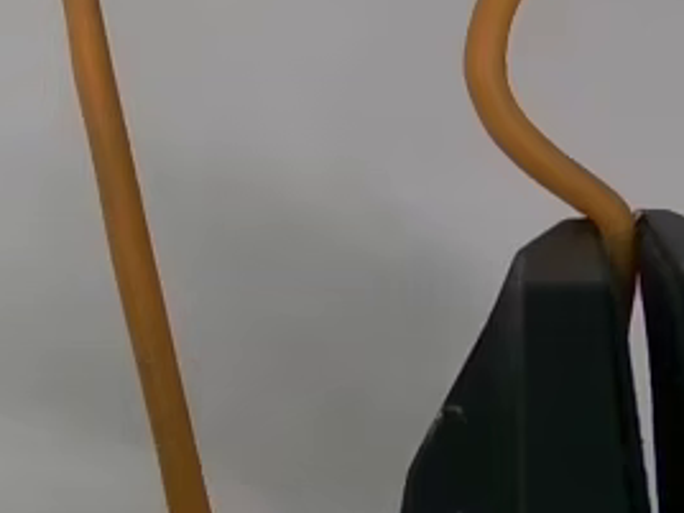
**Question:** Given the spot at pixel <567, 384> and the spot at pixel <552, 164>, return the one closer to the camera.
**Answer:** the spot at pixel <567, 384>

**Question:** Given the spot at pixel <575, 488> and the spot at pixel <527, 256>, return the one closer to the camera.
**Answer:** the spot at pixel <575, 488>

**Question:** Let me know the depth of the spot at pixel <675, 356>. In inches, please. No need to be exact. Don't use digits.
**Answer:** three inches

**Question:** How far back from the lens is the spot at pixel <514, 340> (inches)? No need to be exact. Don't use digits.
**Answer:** three inches

